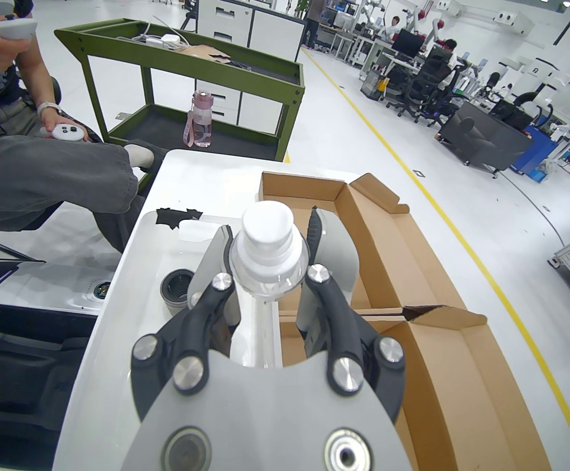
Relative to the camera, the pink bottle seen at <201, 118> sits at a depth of 860 mm.
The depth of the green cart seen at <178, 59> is 558 mm.
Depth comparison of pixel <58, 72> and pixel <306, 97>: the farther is pixel <306, 97>.
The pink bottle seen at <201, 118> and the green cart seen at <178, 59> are 306 mm apart.
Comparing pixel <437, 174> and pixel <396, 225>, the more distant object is pixel <437, 174>.
